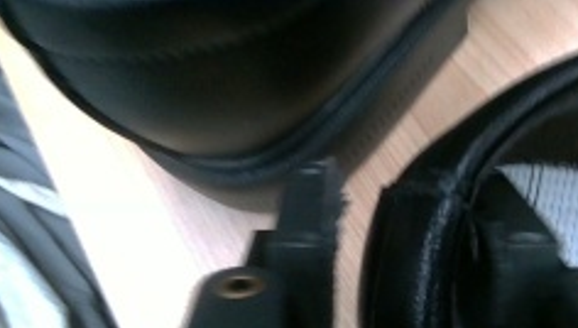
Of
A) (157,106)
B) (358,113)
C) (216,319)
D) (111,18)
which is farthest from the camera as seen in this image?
(358,113)

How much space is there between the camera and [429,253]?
0.077 meters

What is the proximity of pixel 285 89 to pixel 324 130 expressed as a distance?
2.4 centimetres

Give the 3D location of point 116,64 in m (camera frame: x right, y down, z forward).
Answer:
(-0.030, -0.018, 0.099)

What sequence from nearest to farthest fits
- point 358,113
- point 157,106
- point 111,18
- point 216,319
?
point 216,319
point 111,18
point 157,106
point 358,113

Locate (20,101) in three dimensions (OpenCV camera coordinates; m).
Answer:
(-0.107, -0.025, 0.227)

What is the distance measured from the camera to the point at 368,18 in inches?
4.31

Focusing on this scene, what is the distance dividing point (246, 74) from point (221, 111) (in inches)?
0.49

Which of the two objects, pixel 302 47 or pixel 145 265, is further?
pixel 145 265

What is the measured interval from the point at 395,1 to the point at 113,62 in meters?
0.057

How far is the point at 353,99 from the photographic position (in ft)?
0.444

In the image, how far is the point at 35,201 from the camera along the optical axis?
259 millimetres

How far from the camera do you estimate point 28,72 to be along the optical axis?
228mm

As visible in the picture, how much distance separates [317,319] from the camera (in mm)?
76

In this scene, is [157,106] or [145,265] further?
[145,265]

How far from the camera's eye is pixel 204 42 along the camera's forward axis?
0.096m

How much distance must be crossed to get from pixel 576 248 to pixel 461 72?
6.6cm

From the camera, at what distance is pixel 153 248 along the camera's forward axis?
0.609 feet

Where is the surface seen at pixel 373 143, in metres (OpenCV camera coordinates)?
(0.026, -0.006, 0.159)

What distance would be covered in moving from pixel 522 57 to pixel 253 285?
0.121 m

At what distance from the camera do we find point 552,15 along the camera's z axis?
0.153m

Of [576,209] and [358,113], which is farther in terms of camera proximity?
[358,113]

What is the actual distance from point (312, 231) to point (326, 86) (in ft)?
0.174
